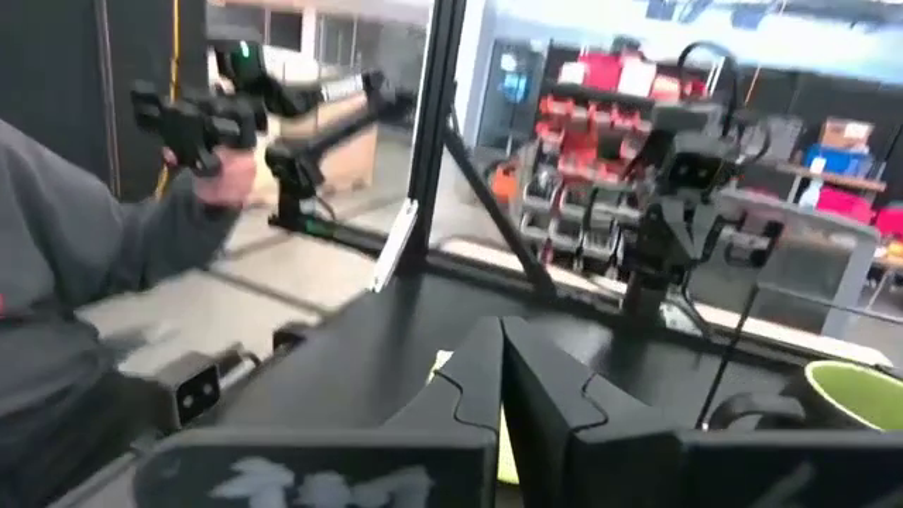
Depth estimate for the green mug at column 864, row 401, please.
(A) 43.7 centimeters
(B) 28.7 centimeters
=> (B)
Vertical offset of the green mug at column 864, row 401 w.r.t. gripper axis, tool frame.
(A) up 13.2 centimeters
(B) down 13.2 centimeters
=> (B)
Relative to where the hand is now, is the green mug at column 864, row 401 left or right?
(A) right
(B) left
=> (A)
